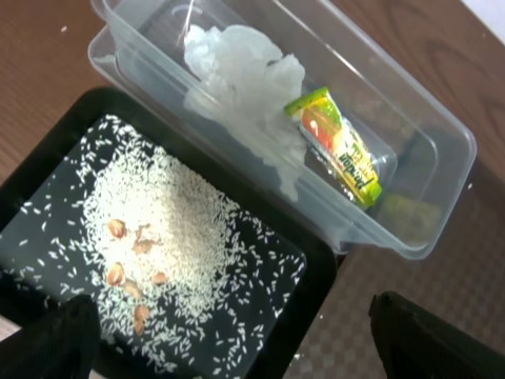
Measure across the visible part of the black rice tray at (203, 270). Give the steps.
Actual size ≈ 28.6 cm
Edges: (13, 174), (296, 347)
Size in pixels = √((296 − 13)² + (347 − 174)²) = 332 px
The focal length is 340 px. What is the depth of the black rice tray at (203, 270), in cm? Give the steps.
Depth = focal length × actual size / size in pixels = 340 × 28.6 / 332 = 29.3 cm
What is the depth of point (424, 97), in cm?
29.5
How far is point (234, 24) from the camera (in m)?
0.353
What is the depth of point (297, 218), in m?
0.344
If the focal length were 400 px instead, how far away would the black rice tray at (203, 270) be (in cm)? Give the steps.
Depth = focal length × actual size / size in pixels = 400 × 28.6 / 332 = 34.5 cm
